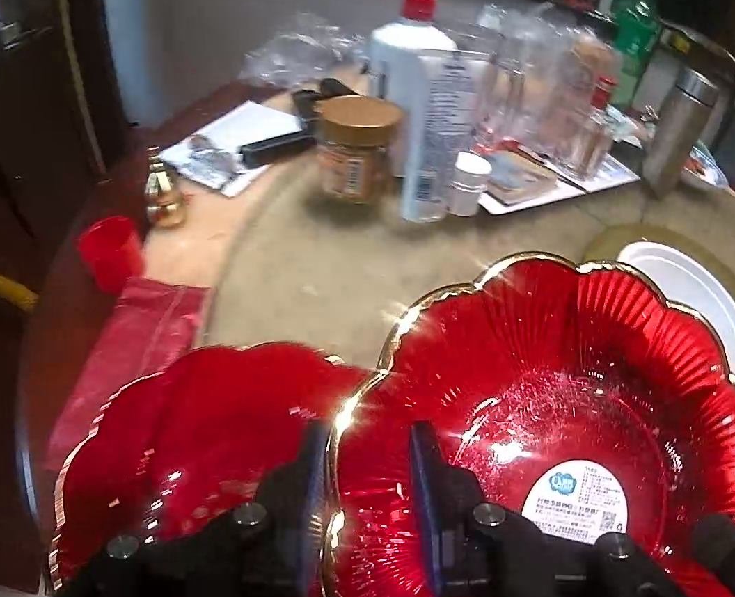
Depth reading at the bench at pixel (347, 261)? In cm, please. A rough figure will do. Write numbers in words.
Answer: thirty-seven centimetres
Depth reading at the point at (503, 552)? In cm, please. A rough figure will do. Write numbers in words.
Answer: seven centimetres
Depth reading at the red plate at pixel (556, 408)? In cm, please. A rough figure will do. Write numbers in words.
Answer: fourteen centimetres
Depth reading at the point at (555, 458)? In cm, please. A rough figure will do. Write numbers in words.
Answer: thirteen centimetres
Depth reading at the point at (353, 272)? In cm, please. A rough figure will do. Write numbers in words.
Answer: thirty-six centimetres
